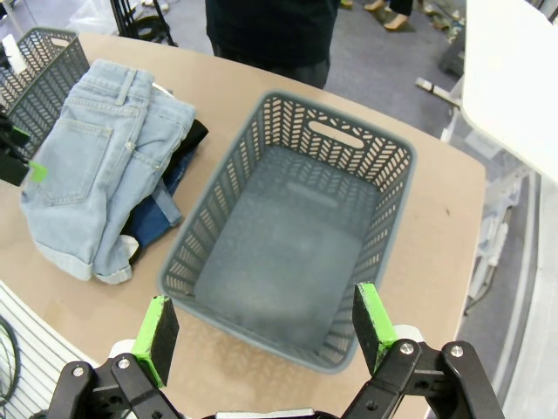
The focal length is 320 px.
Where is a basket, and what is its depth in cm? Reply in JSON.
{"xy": [293, 222], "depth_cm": 47.2}
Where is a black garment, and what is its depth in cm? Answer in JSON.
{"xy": [312, 74], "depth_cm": 74.4}
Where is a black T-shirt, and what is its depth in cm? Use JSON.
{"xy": [275, 32], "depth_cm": 62.2}
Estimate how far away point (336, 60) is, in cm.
179.2
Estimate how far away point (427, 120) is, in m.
1.67
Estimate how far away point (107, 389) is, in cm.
7.6
